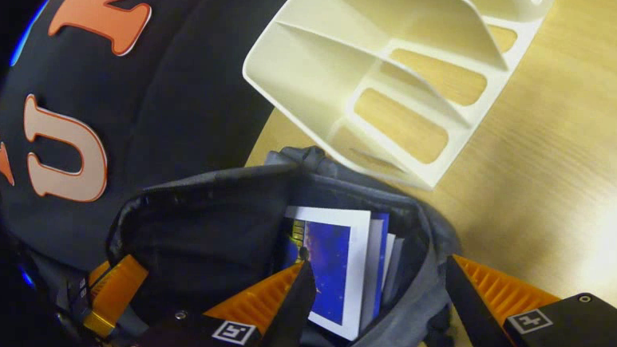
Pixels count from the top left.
- Depth estimate for pixel [313, 43], please.
- 11.9 inches
- How far off is pixel [255, 27] from whoever took this picture?
- 18.2 inches
- How much farther from the viewer is pixel [555, 116] than pixel [484, 277]?
- 2.1 inches
- I'm checking: pixel [543, 278] further than 2 inches from the camera? Answer yes or no.
- yes
- How far away does pixel [554, 98] sit from the point where this was shot?
- 5.8 inches
- What's the distance from my viewpoint to pixel [560, 51]?
- 5.3 inches
